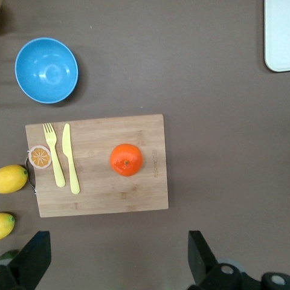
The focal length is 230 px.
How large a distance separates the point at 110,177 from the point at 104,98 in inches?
7.52

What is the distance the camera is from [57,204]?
22.87 inches

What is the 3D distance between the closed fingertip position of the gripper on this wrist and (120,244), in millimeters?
499

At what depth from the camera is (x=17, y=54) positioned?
53.2 centimetres

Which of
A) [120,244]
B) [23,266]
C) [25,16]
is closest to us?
[23,266]

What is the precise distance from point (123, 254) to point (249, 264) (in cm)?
34.4

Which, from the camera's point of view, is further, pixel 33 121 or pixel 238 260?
pixel 238 260

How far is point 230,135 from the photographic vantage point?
1.909ft

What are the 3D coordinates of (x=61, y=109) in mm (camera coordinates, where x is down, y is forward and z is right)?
(-85, 555, -200)

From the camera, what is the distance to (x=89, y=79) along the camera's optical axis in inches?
21.56

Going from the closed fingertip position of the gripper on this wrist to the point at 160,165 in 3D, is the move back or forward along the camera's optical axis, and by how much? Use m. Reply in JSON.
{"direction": "forward", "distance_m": 0.412}

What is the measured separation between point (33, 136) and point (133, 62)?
29.5cm

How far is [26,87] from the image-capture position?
503mm

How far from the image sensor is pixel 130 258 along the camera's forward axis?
62.3 centimetres

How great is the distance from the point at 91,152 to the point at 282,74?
49.0cm

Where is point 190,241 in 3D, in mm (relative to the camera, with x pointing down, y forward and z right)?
(59, 143, 28)

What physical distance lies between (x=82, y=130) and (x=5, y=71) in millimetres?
229

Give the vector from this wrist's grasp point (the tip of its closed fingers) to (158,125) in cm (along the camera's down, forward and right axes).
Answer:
(-11.0, 39.6, 4.9)

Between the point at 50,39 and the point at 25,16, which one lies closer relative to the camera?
the point at 50,39

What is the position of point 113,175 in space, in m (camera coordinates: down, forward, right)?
(0.074, 0.573, -0.078)

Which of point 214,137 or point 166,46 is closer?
point 166,46

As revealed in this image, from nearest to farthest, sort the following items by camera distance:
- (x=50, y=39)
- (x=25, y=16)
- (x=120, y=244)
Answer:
(x=50, y=39) → (x=25, y=16) → (x=120, y=244)

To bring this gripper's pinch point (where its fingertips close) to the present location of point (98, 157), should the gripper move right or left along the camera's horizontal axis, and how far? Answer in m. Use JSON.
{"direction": "left", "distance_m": 0.095}

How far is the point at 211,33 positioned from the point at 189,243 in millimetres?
523

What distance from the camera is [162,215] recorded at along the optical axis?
607 mm

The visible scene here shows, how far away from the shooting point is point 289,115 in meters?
0.581

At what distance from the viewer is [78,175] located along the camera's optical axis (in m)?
0.570
